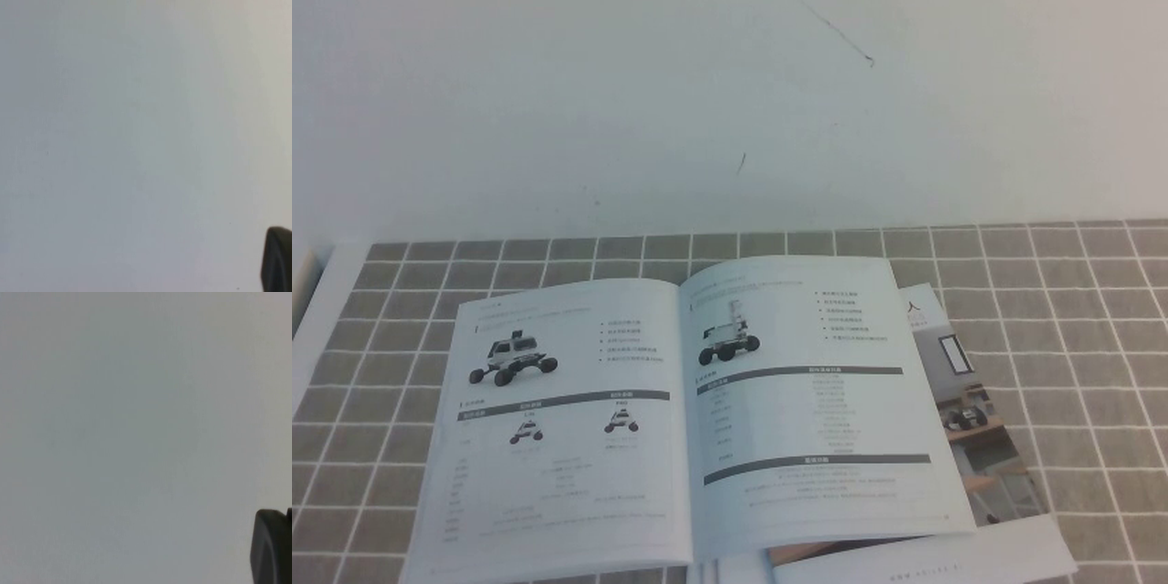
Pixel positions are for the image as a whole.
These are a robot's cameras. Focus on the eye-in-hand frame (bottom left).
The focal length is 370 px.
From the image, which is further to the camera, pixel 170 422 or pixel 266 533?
pixel 170 422

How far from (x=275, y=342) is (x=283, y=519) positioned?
0.347 meters

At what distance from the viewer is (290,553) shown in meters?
0.084

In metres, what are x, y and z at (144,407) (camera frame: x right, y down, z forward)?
(-0.002, -0.034, 0.411)

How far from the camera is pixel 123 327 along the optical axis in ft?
1.347

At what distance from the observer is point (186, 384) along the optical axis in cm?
40.9

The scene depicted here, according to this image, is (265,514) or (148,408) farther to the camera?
(148,408)

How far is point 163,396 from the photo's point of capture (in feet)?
1.345

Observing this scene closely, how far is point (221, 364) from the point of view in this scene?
40.9 cm

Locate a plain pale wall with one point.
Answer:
(114, 426)

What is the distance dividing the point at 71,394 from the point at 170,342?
0.412 ft

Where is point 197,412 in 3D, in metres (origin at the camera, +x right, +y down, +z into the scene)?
(0.057, -0.028, 0.409)

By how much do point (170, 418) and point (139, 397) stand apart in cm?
4.2

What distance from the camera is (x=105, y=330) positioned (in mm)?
411

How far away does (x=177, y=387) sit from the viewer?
410mm

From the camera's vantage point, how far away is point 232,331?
408 mm

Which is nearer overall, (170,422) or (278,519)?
(278,519)
